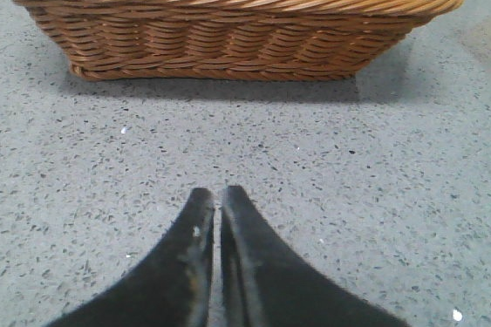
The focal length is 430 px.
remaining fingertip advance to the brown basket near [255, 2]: 10.3 cm
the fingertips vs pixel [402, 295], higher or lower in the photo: higher
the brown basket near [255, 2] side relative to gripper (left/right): right
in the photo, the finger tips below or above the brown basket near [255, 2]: below
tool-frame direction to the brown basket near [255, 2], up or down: up
